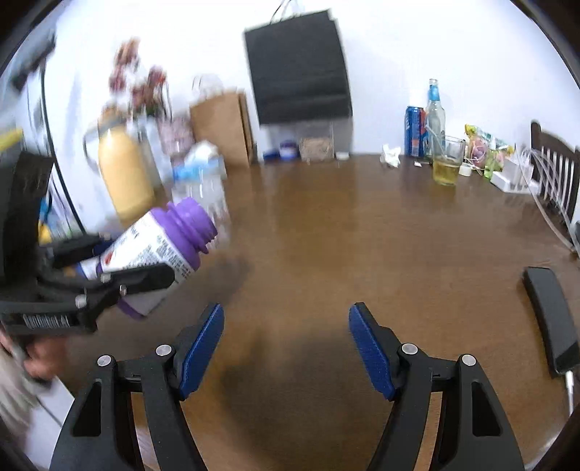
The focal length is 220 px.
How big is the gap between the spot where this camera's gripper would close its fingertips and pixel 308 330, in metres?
0.068

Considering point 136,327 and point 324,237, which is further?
point 324,237

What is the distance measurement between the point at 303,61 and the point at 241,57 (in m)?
0.253

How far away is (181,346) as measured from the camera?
0.074 metres

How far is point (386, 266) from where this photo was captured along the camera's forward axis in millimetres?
229

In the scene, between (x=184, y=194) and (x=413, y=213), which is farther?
(x=413, y=213)

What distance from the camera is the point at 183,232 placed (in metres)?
0.152

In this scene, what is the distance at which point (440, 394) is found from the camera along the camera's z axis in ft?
0.352

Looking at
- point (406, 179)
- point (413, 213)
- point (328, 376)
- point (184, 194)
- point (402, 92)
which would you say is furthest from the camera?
point (402, 92)

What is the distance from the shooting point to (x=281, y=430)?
114 mm

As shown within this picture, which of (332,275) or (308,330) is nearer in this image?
(308,330)

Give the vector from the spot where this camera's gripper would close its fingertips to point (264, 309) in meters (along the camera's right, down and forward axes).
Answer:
(-0.023, 0.025, 0.080)

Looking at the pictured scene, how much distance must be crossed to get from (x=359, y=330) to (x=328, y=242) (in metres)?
0.189

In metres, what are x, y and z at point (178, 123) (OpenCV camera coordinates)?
(-0.362, -0.410, 0.601)

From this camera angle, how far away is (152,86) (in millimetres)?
464

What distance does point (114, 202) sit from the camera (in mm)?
497

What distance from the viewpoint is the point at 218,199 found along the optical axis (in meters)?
0.275

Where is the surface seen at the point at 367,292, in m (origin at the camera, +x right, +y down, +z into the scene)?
(0.079, 0.046, 0.205)

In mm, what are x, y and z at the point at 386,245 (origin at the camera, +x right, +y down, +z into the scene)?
(124, 1, 258)

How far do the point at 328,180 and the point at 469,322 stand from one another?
386mm

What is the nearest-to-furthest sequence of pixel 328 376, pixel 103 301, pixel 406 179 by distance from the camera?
pixel 103 301, pixel 328 376, pixel 406 179

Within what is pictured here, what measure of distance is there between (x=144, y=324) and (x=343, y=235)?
271 millimetres

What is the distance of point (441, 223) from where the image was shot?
0.277 meters

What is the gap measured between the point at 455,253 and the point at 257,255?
0.257 meters

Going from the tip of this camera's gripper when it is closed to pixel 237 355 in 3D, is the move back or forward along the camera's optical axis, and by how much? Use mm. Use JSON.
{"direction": "forward", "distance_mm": 40}

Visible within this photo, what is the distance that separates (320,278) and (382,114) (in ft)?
1.951

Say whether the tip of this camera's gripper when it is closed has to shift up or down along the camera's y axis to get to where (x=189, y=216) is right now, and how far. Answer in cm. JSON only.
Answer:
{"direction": "up", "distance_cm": 5.8}
